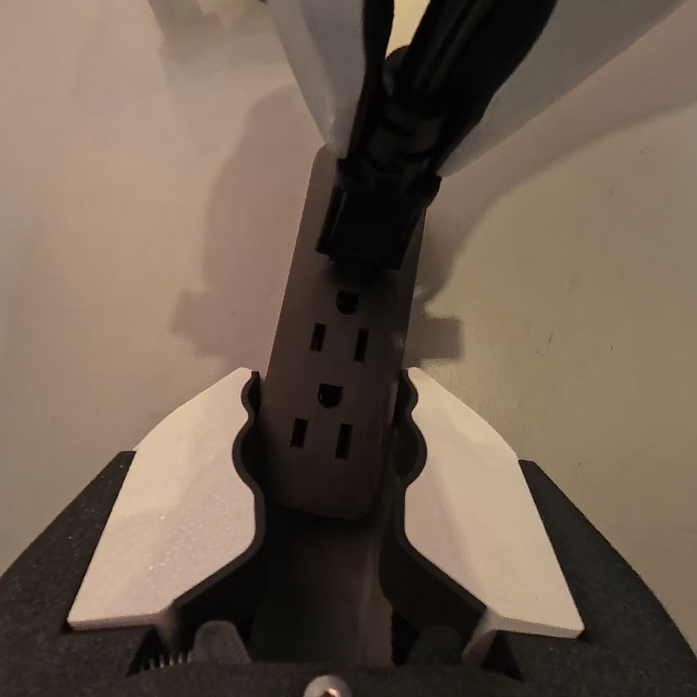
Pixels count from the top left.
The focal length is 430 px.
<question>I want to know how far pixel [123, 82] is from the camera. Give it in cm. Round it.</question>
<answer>about 18 cm</answer>
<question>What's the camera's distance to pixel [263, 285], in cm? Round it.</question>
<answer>about 16 cm</answer>
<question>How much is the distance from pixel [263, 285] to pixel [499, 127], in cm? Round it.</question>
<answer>about 10 cm</answer>
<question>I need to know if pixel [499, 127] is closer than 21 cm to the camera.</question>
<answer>yes</answer>
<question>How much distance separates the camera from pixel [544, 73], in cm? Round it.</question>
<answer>about 7 cm</answer>
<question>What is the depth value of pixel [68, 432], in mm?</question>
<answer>about 136 mm</answer>
